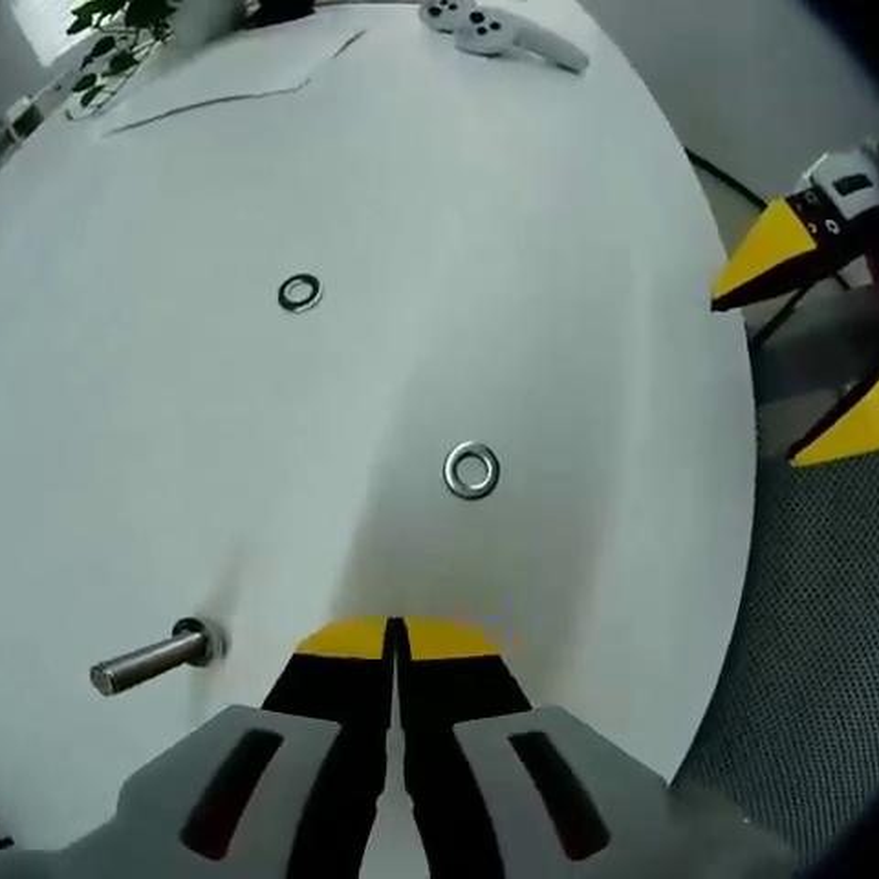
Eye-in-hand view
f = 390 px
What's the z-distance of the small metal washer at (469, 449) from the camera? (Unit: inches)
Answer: About 5.3 inches.
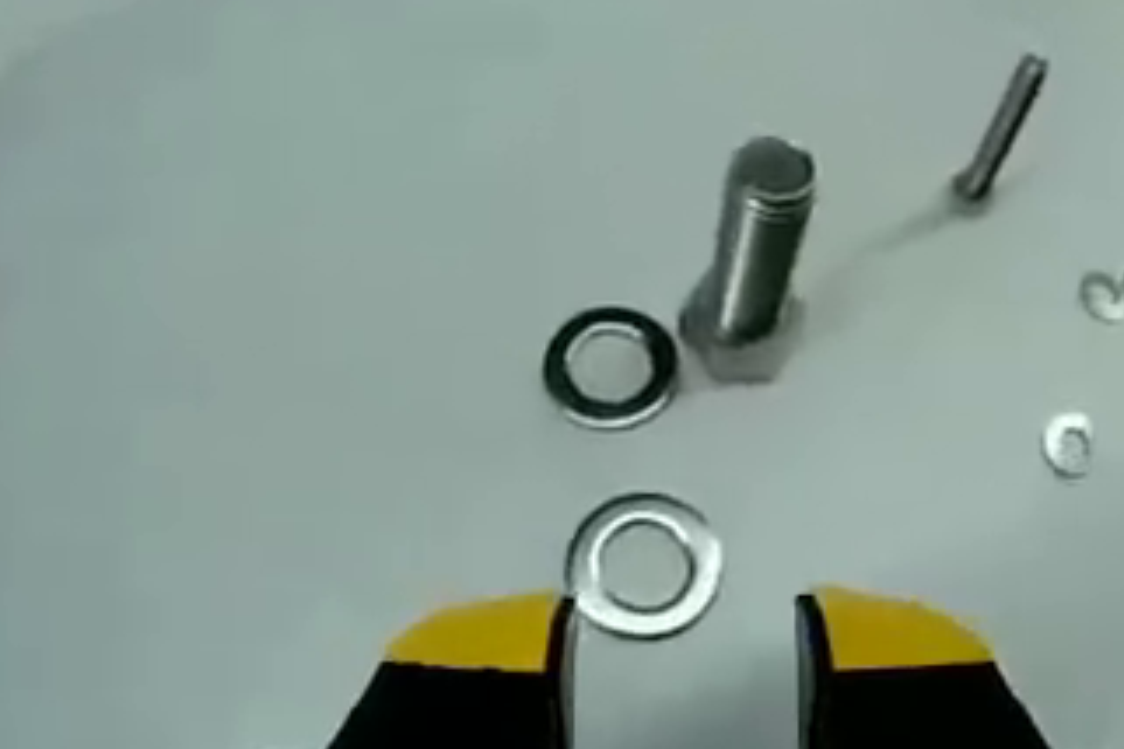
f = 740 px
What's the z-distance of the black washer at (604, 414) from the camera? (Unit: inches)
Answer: About 7.5 inches.
